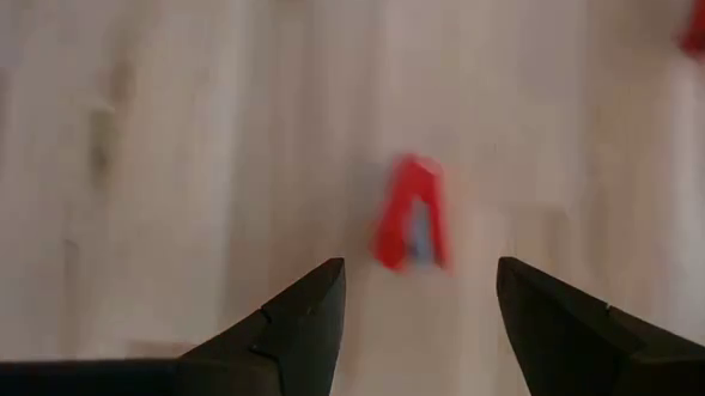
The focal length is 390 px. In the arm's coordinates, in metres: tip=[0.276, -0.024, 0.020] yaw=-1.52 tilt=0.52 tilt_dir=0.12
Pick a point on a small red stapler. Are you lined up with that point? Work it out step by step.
Small red stapler: at (409, 230)
Where the gripper would land: (422, 269)
Offset right in the picture ~ -0.004 m
Offset up in the picture ~ 0.014 m
Picture right, in the arm's axes = (cos(yaw), sin(yaw)) = (cos(-1.52), sin(-1.52)) = (0.051, -0.999)
Picture up, in the arm's axes = (-sin(yaw), cos(yaw)) = (0.999, 0.051)
Move = offset right * picture right + offset up * picture up = -0.004 * (0.051, -0.999) + 0.014 * (0.999, 0.051) = (0.014, 0.005) m
Goal = tip + move = (0.276, -0.024) + (0.014, 0.005) = (0.290, -0.019) m
Distance to move = sqrt(0.014**2 + 0.005**2) = 0.015 m
Lined up (within 0.02 m)? 0.015 < 0.02, so yes
